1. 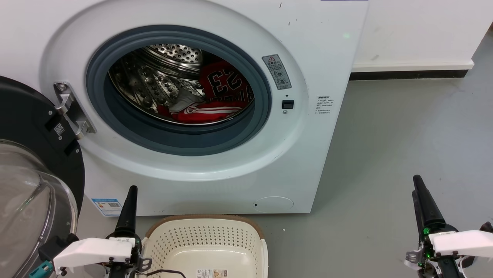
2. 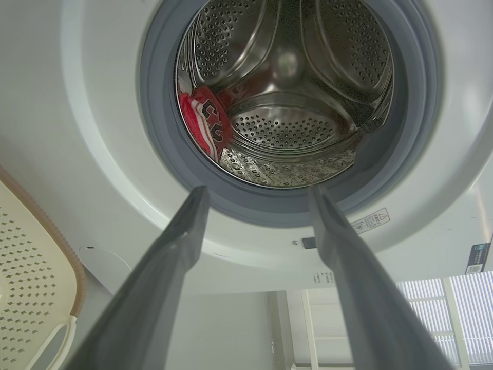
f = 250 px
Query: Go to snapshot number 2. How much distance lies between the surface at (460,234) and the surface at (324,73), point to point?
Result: 44.8 centimetres
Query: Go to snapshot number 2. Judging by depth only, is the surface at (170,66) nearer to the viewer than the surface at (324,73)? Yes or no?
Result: yes
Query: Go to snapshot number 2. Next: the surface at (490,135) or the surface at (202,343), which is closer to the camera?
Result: the surface at (490,135)
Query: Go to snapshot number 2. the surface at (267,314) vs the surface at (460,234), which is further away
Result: the surface at (267,314)
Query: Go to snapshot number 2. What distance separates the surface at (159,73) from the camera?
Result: 29.6 centimetres
